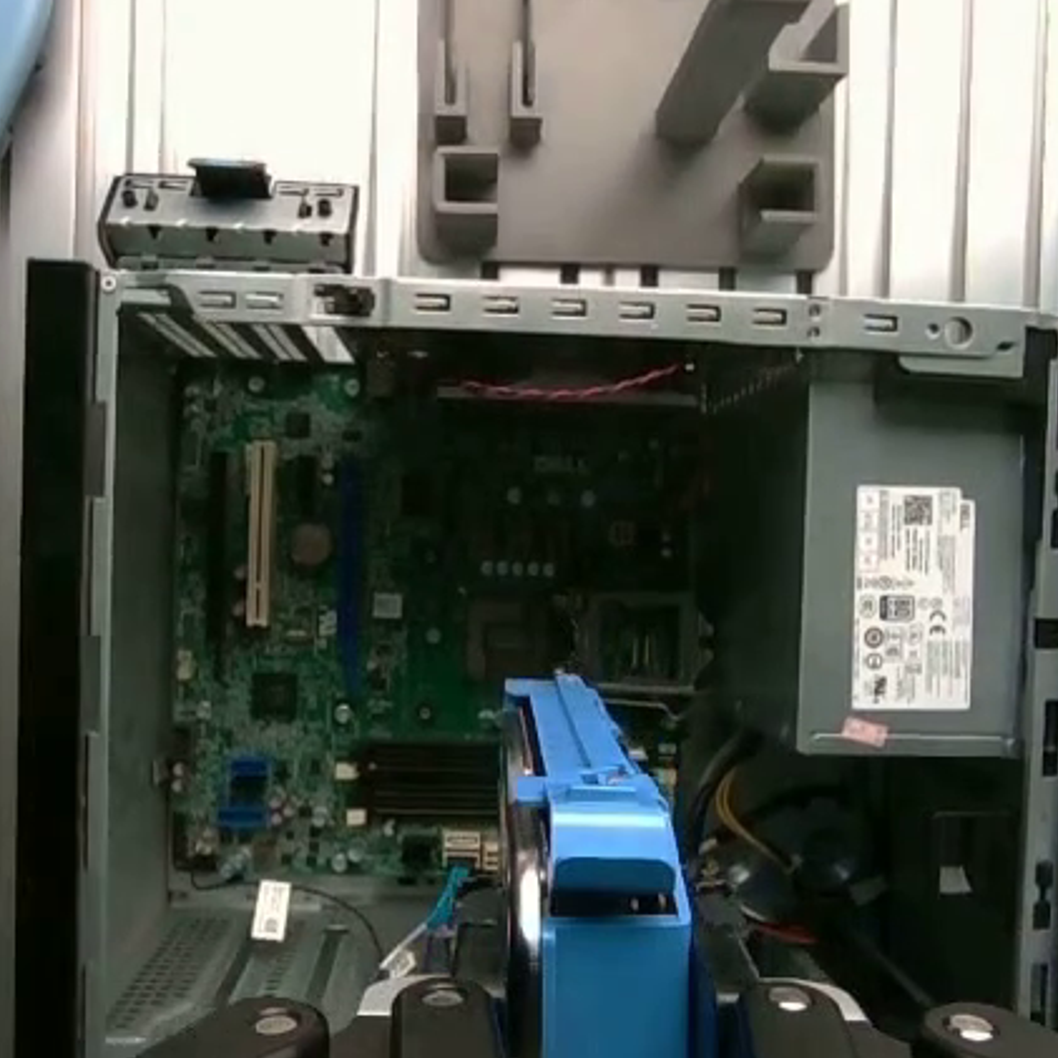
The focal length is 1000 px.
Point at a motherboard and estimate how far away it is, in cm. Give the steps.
Position in the image: (393, 554)
Edge pixels: (176, 618), (703, 630)
Span in the image = sqrt((703 - 176)**2 + (630 - 618)**2) = 527 px
Real span ~ 24.8 cm
Distance = focal length * real span / span in the image = 1000 * 24.8 / 527 = 47.1 cm
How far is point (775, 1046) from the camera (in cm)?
10.2
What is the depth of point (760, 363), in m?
0.37
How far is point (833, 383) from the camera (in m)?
0.34
